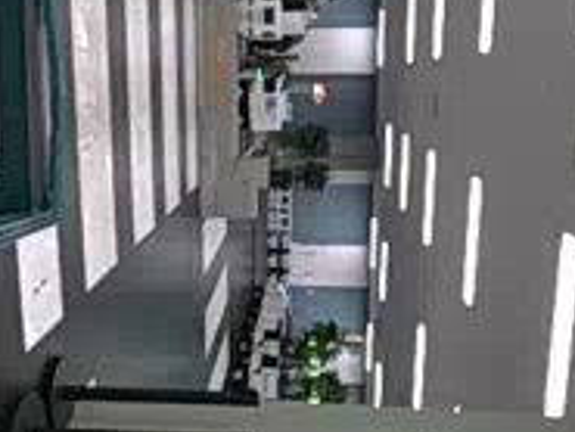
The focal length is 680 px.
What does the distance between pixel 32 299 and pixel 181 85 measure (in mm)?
3341

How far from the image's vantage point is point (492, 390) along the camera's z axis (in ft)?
18.753

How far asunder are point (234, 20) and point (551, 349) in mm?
4868

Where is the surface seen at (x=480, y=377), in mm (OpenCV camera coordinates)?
(1704, 1450, 6158)

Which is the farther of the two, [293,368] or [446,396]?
[293,368]

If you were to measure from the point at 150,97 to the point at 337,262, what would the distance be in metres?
7.580

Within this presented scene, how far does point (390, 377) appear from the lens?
35.776ft

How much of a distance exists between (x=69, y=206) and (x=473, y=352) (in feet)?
14.732

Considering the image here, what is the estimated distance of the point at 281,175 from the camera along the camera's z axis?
38.180 feet

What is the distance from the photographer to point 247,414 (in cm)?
312.8

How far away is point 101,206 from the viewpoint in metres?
3.465

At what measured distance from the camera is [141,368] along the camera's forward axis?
440.1 centimetres

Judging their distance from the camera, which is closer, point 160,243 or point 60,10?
point 60,10

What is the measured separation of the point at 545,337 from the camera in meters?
4.613

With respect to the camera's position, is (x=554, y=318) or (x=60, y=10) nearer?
(x=60, y=10)

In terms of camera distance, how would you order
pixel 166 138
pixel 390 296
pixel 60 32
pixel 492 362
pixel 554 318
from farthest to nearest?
pixel 390 296
pixel 492 362
pixel 166 138
pixel 554 318
pixel 60 32

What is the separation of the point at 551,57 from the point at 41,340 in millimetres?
3710

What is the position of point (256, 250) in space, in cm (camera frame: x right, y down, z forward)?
(-56.6, 59.8, 1173.1)

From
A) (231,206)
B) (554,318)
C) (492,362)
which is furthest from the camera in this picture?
(231,206)

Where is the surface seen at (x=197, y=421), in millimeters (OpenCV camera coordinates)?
(-434, 980, 3172)

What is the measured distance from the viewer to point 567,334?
424.9cm

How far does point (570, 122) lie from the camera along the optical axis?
4.290 meters

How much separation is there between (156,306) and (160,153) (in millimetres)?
1111
